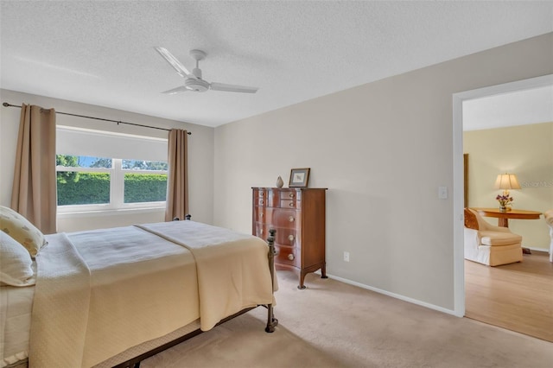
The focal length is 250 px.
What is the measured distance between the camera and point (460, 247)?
2389mm

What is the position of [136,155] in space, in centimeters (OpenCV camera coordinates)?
(-246, -49, 440)

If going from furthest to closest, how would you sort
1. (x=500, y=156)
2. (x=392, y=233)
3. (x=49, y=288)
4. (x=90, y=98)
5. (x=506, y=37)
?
(x=500, y=156) → (x=90, y=98) → (x=392, y=233) → (x=506, y=37) → (x=49, y=288)

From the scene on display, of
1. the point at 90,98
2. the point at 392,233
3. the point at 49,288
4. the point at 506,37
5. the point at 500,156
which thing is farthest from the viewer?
the point at 500,156

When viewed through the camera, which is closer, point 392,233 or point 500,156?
point 392,233

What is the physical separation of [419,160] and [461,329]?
5.15 ft

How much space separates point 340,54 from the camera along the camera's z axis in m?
2.37

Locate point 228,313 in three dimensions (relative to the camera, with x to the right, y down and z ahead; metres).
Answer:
(-0.36, 0.96, 1.87)

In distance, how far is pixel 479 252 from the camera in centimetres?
396

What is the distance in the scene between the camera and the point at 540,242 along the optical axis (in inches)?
181

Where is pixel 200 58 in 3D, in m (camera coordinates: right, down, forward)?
(-0.71, -1.19, 2.37)

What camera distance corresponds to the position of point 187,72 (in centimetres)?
213

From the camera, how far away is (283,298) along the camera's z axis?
2717 millimetres

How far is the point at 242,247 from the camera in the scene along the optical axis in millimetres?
2047

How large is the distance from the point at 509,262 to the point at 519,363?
292 cm

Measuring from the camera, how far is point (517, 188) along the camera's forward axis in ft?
15.5

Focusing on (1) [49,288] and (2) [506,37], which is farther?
(2) [506,37]

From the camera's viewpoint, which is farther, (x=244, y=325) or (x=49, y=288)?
(x=244, y=325)

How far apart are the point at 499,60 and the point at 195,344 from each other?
3481 mm

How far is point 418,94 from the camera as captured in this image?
2.65 m

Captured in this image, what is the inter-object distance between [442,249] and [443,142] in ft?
3.43

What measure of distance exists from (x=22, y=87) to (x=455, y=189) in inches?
203

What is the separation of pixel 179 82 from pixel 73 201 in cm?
261
